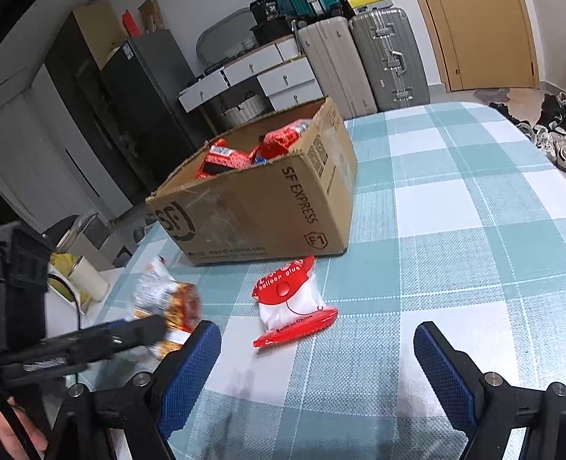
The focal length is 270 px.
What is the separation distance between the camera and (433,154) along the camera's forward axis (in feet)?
1.022

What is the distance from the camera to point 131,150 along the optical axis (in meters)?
2.459

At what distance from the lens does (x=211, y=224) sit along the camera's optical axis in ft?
0.915

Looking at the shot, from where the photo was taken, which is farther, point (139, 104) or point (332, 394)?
point (139, 104)

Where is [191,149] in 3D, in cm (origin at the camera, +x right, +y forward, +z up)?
(-81.2, 215.9, 71.3)

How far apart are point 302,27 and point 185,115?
119.0 cm

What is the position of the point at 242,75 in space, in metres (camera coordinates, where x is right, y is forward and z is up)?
(-0.338, 1.756, 1.178)

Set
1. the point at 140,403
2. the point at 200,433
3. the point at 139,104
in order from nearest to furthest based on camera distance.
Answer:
the point at 140,403, the point at 200,433, the point at 139,104

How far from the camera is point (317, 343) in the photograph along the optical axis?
0.635ft

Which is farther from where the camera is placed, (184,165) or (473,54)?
(473,54)

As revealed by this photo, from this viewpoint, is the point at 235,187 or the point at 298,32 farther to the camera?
the point at 298,32

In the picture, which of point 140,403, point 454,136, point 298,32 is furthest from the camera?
point 298,32

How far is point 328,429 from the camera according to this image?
0.137 m

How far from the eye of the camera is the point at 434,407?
0.116 m

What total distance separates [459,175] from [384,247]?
0.468ft

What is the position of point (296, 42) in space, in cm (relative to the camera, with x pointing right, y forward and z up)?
(4.4, 158.7, 138.2)

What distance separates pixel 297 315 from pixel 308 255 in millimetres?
82

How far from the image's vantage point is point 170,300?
20.0 cm

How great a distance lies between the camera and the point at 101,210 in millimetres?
3156

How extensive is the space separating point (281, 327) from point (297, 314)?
0.057 feet

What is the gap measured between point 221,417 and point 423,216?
26.8 centimetres

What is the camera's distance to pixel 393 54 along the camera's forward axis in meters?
1.499

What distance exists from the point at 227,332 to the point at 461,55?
279.6 centimetres
